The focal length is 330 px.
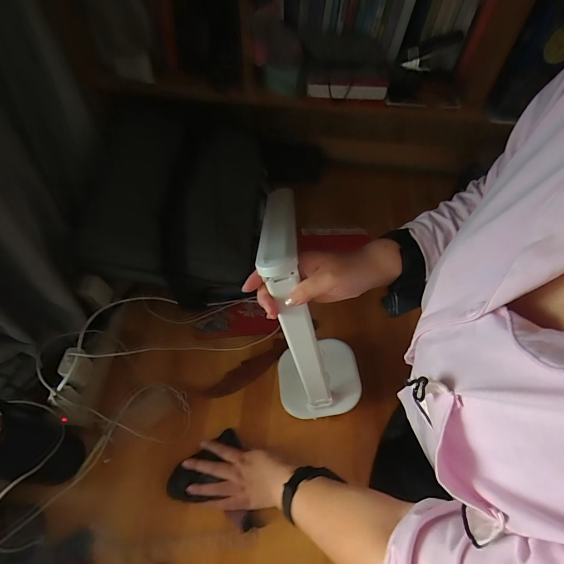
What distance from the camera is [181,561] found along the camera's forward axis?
0.450 meters

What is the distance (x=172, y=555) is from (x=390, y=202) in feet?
3.422

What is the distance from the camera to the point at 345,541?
297 millimetres

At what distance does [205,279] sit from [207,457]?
303 mm

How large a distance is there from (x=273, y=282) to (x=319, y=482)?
26.3 centimetres

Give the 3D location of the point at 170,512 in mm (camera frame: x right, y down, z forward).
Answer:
(-178, 372, 497)

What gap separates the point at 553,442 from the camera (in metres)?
0.162

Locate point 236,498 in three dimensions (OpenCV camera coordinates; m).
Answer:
(-0.069, 0.335, 0.473)

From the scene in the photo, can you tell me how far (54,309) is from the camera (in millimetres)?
529

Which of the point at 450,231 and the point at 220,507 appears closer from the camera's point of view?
the point at 450,231

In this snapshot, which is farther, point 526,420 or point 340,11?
point 340,11

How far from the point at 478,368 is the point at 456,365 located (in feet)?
0.060

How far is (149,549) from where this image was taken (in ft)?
1.510

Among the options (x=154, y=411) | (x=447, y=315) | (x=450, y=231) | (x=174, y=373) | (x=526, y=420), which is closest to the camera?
(x=526, y=420)

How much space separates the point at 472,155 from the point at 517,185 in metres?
0.893

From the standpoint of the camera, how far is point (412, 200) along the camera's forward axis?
1082 millimetres

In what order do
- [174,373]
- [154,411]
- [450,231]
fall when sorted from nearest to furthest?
[450,231]
[154,411]
[174,373]

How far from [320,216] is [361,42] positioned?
50.0 cm

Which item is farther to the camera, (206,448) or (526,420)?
(206,448)

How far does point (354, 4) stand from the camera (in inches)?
23.42

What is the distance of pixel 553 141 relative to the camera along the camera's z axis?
23.2 cm

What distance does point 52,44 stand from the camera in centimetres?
62.4

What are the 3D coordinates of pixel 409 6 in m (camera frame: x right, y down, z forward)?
(0.223, -0.471, 0.604)
